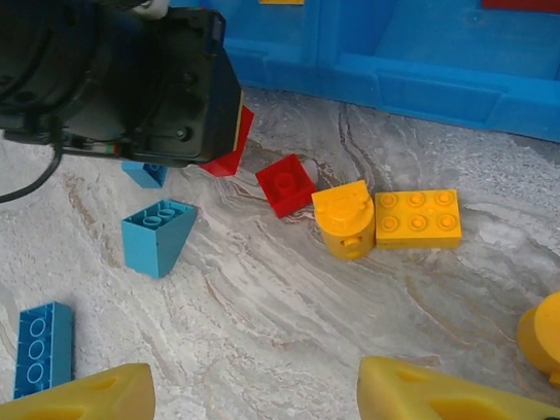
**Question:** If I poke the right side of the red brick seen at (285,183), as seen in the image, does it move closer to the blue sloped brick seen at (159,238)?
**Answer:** Yes.

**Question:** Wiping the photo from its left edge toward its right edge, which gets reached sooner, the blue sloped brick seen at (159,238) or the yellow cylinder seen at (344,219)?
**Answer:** The blue sloped brick.

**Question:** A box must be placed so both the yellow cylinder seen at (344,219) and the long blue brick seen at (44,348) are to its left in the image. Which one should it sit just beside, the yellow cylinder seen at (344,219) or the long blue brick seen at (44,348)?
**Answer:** The yellow cylinder.

